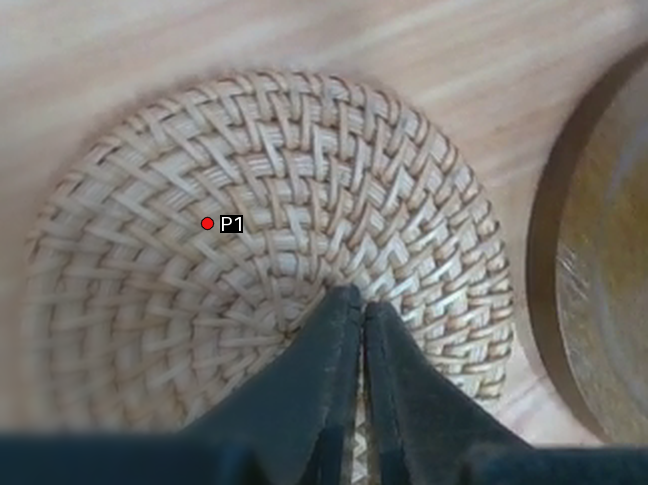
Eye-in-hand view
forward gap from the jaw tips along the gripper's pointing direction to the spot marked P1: 5mm
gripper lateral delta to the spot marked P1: 26mm to the left
